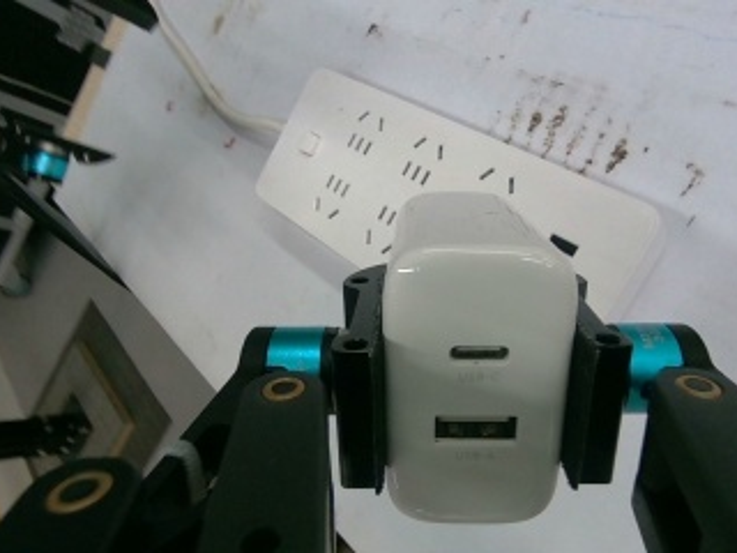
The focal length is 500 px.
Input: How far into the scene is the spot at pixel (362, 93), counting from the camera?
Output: 27.5 centimetres
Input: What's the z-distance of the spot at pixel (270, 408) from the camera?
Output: 6.8 centimetres
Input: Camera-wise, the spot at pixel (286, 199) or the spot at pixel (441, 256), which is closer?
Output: the spot at pixel (441, 256)
